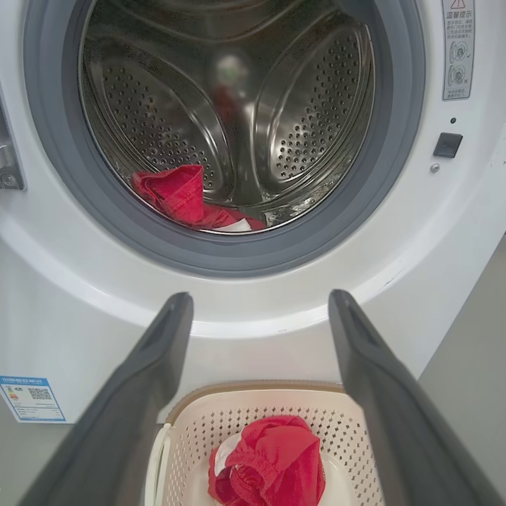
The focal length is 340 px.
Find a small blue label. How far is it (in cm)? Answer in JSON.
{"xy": [26, 391], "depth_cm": 43.2}
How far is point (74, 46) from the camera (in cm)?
25.5
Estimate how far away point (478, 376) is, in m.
0.705
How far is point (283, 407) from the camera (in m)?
0.477
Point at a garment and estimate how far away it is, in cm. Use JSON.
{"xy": [270, 475], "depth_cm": 42.5}
